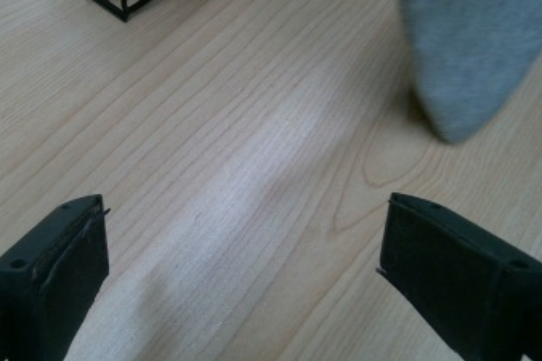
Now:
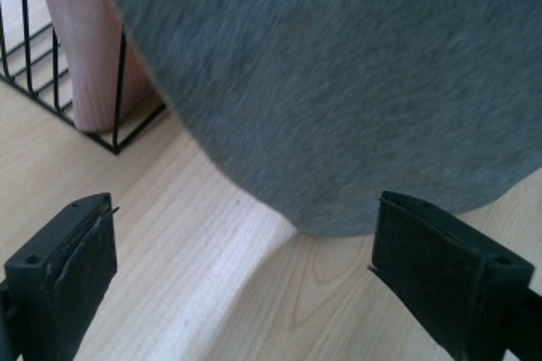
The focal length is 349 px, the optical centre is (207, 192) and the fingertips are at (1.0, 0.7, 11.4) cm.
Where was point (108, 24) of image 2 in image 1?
out of view
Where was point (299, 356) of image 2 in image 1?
[337, 268]
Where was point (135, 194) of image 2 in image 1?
[145, 66]
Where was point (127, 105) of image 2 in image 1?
out of view
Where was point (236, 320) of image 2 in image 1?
[262, 217]
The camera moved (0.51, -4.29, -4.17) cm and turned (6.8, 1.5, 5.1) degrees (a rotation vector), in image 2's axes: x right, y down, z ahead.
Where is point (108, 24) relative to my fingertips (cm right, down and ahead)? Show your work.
In image 1: out of view, so can't triangulate
Depth by eye ≈ 20.1 cm
Right of the camera = (x - centre x) · depth / focal length = (108 - 207) · 20.1 / 349 = -5.7 cm
Down from the camera = (y - centre y) · depth / focal length = (24 - 192) · 20.1 / 349 = -9.7 cm
Offset = (right, down, depth) - fingertips = (-5.7, -9.7, 20.1) - (1.0, 0.7, 11.4) = (-6.7, -10.4, 8.7) cm
Between the fingers? no
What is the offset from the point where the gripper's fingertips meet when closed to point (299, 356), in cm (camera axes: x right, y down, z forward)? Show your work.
In image 1: (337, 268)
Lens distortion: small
With the camera's turn undone = (337, 268) rotated by (-6.8, -1.5, -5.1) degrees = (339, 300)
Parallax in y = 300 - 356 = -56 px
Pixels from centre = 300 - 192 = 108 px
Depth = (focal length · move down - pixels from centre · move ahead) / parallax = (349 · (-4.29) - 108 · (-4.17)) / (-56) = (-1497.21 - (-450.36)) / (-56) = -1046.85 / (-56) = 18.7 cm
Right of the camera = (x - centre x) · depth / focal length = (299 - 207) · 18.7 / 349 = 4.9 cm
Down from the camera = (y - centre y) · depth / focal length = (356 - 192) · 18.7 / 349 = 8.8 cm
Offset = (right, down, depth) - fingertips = (4.9, 8.8, 18.7) - (1.0, 0.7, 11.4) = (3.9, 8.1, 7.3) cm
Between the fingers? no
